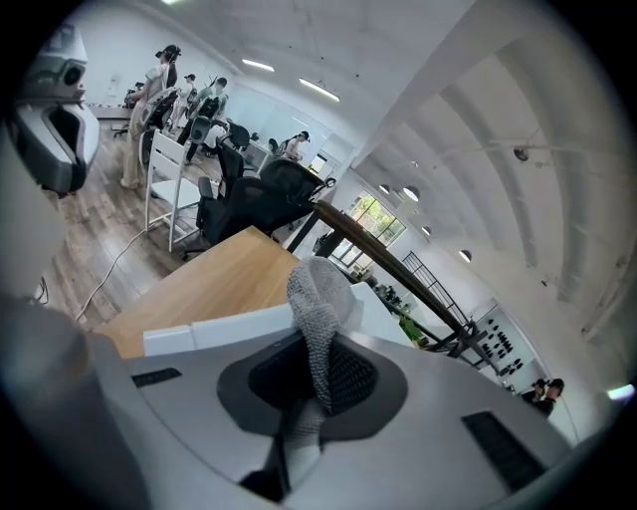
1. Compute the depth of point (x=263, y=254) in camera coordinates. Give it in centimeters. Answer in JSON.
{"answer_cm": 56.5}
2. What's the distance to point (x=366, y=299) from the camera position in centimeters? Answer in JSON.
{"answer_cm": 24.8}
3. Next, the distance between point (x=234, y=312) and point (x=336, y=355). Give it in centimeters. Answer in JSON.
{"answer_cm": 35.0}
